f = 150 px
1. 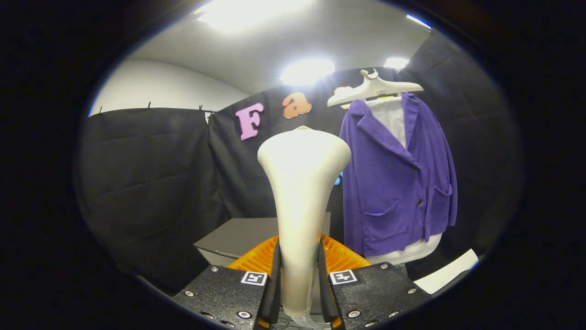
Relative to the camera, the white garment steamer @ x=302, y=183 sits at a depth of 0.122 meters.
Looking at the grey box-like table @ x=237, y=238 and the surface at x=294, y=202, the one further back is the grey box-like table @ x=237, y=238.
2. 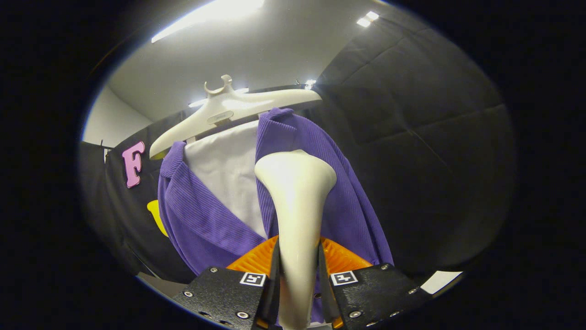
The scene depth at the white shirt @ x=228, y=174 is 0.203 meters.
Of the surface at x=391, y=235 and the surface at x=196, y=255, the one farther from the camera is the surface at x=391, y=235.
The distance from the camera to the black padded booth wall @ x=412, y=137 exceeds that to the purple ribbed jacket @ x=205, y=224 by 0.279 meters.
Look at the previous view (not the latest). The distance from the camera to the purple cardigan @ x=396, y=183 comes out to 0.381 meters.
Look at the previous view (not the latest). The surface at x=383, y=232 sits 0.398 meters from the camera.
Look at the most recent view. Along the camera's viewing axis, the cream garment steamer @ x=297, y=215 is 0.117 meters out.
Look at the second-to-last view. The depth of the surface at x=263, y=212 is 1.127 meters.
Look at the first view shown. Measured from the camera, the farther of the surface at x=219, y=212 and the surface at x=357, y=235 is the surface at x=219, y=212.
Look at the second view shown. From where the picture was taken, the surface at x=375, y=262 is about 0.200 meters away.
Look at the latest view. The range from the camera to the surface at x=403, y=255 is 0.516 meters.
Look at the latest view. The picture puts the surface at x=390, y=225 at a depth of 0.617 meters.
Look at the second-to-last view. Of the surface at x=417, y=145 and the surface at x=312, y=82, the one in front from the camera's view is the surface at x=417, y=145.
